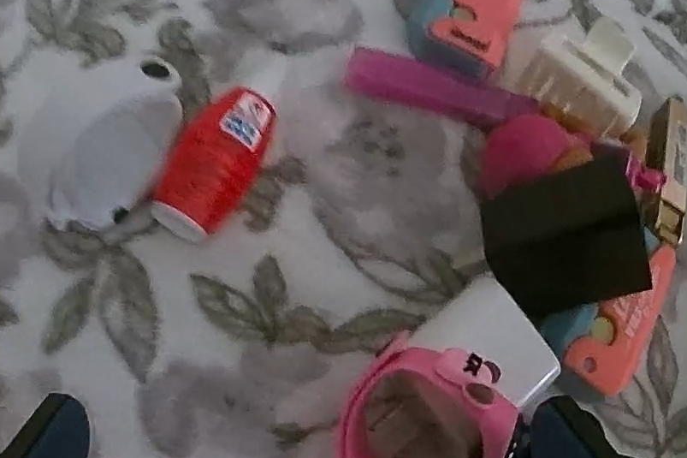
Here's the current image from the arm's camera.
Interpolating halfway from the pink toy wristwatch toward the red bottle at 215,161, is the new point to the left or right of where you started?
Left
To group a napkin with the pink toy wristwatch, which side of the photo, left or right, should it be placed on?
Right
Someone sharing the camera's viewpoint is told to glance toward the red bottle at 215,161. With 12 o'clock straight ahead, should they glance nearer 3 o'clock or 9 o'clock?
9 o'clock
